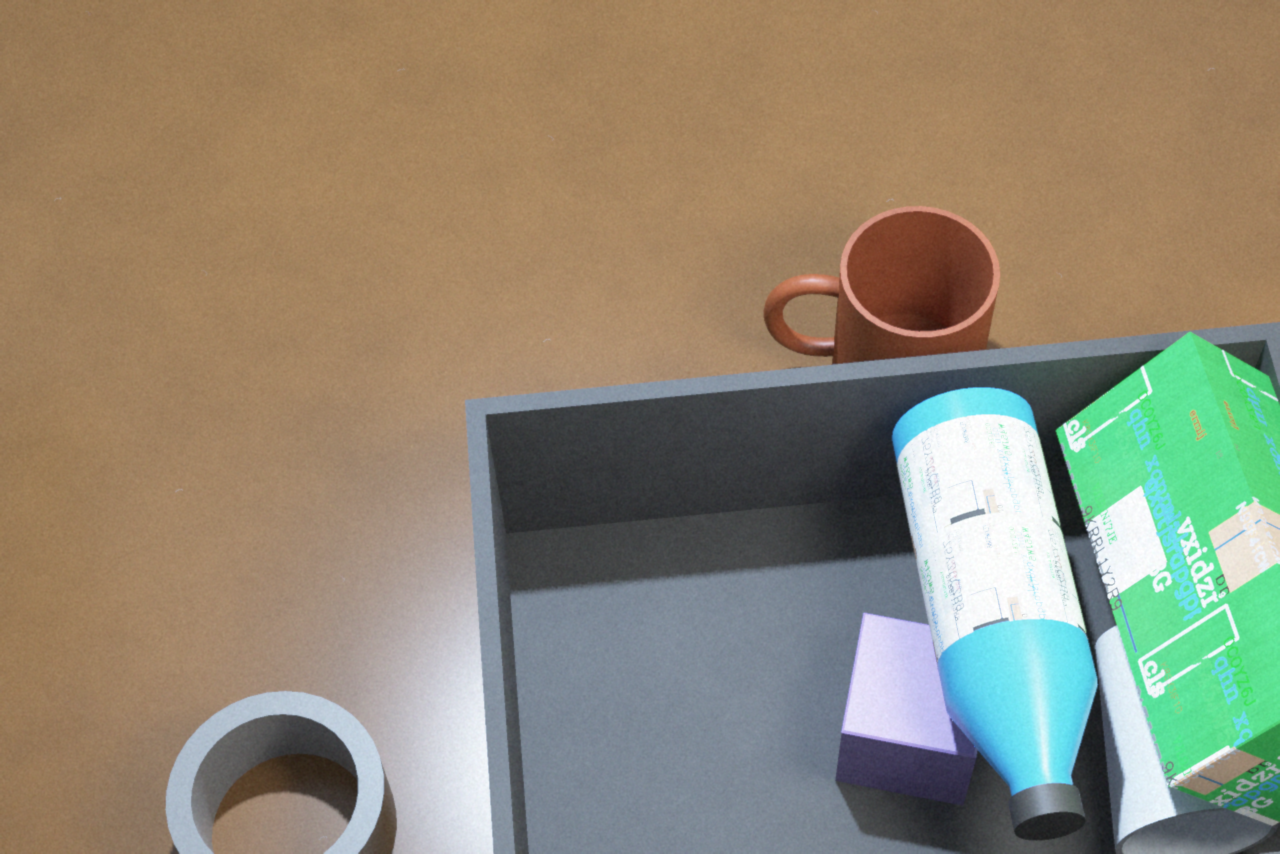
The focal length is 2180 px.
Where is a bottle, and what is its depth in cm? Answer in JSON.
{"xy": [999, 596], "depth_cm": 93.3}
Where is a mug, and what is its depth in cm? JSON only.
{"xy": [901, 290], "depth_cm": 113.8}
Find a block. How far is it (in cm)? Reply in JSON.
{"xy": [901, 718], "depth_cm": 97.6}
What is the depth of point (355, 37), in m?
1.272
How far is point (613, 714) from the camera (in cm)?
104.7
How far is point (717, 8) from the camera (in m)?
1.275
